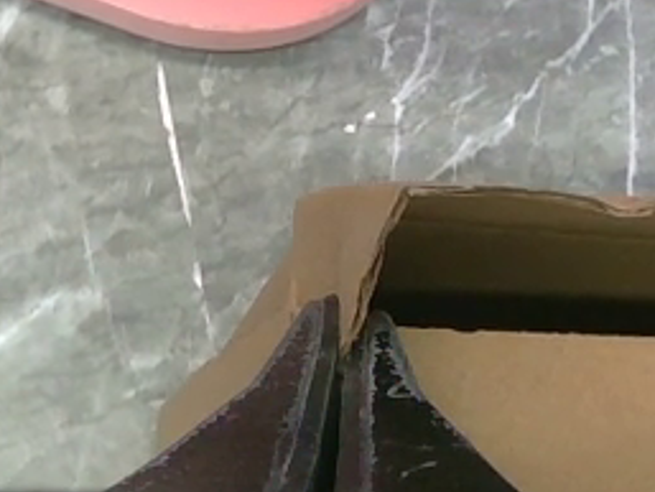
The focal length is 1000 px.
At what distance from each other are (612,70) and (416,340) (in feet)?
1.01

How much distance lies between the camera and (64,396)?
13.15 inches

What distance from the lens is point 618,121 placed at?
1.405 feet

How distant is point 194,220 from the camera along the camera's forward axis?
14.30 inches

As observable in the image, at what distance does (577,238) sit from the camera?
0.19 m

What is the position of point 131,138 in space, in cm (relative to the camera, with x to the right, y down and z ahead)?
(-7.0, -3.9, 36.5)

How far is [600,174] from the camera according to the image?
416mm

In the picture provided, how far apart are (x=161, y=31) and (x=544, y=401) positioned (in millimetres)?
236

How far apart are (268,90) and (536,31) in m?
0.13

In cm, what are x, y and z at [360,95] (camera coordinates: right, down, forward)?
(1.4, -6.0, 39.6)

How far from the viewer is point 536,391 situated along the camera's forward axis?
16.8cm

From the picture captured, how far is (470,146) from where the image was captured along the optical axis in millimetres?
403

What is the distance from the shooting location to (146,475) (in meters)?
0.09

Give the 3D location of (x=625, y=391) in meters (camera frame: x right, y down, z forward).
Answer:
(0.052, 0.025, 0.172)

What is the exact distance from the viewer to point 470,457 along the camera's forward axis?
0.09 m
